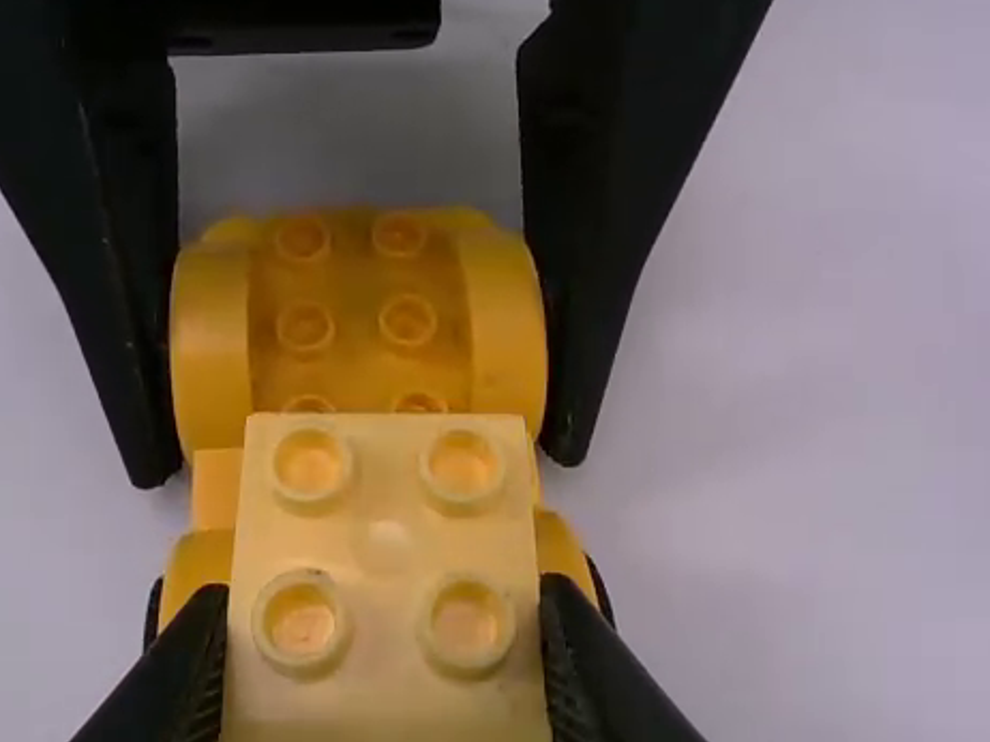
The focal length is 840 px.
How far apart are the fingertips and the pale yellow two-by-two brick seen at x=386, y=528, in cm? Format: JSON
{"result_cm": 1.4}

